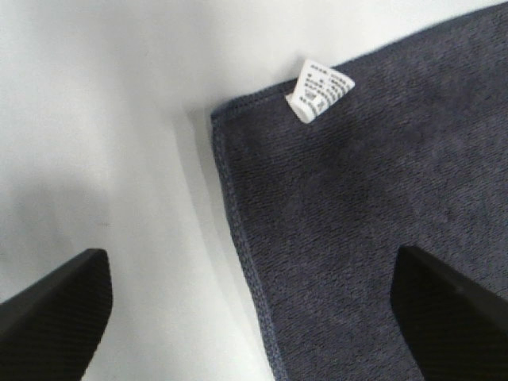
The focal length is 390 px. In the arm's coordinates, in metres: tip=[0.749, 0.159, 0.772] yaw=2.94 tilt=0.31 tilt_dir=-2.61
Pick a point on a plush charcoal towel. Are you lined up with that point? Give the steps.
Plush charcoal towel: at (402, 164)
Spot straight below the gripper: (226, 233)
Gap right in the image ≈ 0.081 m
Gap up in the image ≈ 0.027 m
Image right, in the arm's axes = (cos(yaw), sin(yaw)) = (cos(2.94), sin(2.94)) = (-0.980, 0.200)
Image up, in the arm's axes = (-sin(yaw), cos(yaw)) = (-0.200, -0.980)
Move = gap right * image right + gap up * image up = 0.081 * (-0.980, 0.200) + 0.027 * (-0.200, -0.980) = (-0.085, -0.010) m
New position = tip + move = (0.749, 0.159) + (-0.085, -0.010) = (0.664, 0.149) m
Length of the move = sqrt((-0.085)^2 + (-0.010)^2) = 0.086 m
Lined up (within 0.02 m)? 0.086 >= 0.02, so no
